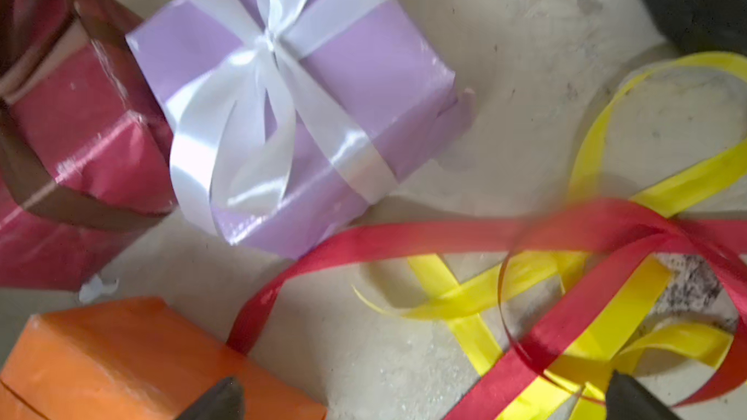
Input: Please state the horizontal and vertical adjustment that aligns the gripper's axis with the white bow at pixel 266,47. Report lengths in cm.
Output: 7.8 centimetres to the left and 6.5 centimetres up to line up with the white bow at pixel 266,47.
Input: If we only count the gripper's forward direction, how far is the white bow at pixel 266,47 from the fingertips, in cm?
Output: Something like 12.5 centimetres.
